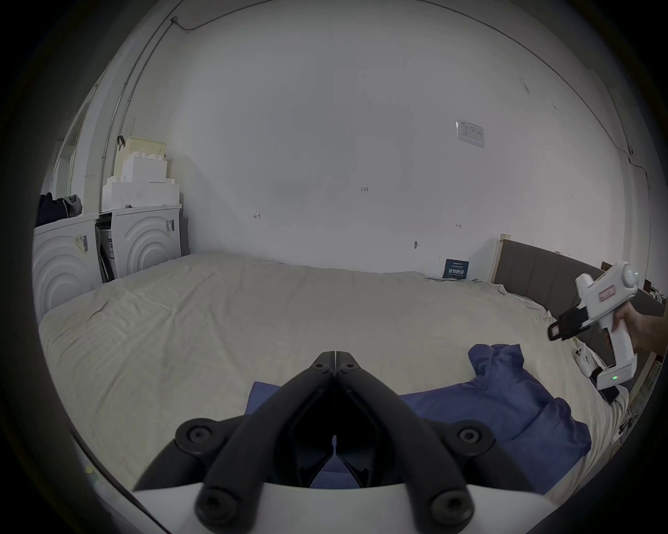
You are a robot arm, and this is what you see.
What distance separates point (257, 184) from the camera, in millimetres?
1091 millimetres
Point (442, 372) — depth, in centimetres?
35.5 centimetres
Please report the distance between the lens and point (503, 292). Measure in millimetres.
767 millimetres
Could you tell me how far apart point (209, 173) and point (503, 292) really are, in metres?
1.937 metres
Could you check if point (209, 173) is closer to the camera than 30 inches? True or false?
false
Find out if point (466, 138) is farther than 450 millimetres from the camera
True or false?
true
